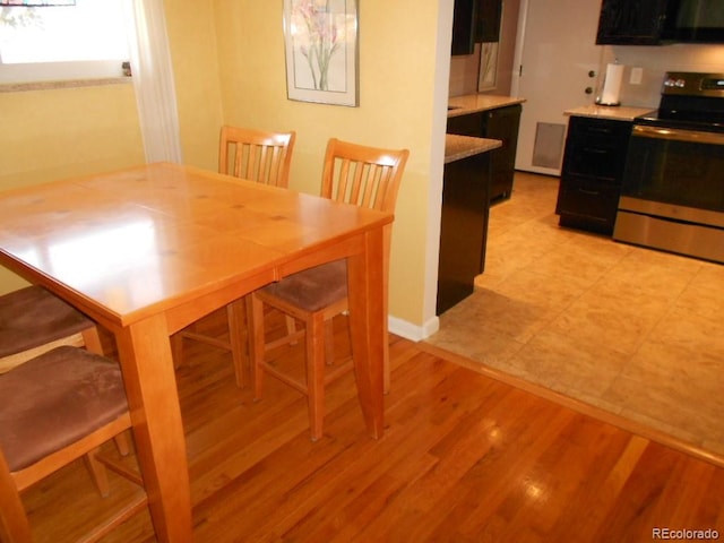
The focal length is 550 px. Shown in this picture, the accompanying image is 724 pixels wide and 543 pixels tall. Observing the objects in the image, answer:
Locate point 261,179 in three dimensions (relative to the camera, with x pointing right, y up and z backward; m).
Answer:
(-0.45, 0.41, -2.46)

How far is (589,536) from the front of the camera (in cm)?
170

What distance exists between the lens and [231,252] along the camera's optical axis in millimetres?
1521

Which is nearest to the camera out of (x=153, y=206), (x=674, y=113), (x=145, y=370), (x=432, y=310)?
(x=145, y=370)

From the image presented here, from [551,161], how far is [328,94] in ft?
12.2

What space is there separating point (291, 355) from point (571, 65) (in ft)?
14.2

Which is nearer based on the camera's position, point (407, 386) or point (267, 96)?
point (407, 386)

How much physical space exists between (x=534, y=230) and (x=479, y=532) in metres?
3.05

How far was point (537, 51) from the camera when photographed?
18.2 ft

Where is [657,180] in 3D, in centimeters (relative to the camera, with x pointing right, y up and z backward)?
(205, 63, -381)

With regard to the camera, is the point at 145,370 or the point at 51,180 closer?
the point at 145,370

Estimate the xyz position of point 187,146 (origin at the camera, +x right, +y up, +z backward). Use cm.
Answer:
(-104, 74, -328)

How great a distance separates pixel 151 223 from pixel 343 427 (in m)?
1.06

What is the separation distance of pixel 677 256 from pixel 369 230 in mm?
3035

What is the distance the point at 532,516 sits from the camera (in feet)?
5.81

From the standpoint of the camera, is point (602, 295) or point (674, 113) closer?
point (602, 295)

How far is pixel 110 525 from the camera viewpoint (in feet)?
4.90

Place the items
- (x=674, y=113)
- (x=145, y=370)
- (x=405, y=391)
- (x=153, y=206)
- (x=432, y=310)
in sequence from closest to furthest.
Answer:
(x=145, y=370) < (x=153, y=206) < (x=405, y=391) < (x=432, y=310) < (x=674, y=113)

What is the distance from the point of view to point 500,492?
6.11 feet

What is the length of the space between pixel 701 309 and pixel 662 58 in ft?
7.47

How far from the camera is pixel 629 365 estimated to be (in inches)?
102

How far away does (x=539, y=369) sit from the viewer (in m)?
2.55

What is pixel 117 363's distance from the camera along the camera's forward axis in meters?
1.60
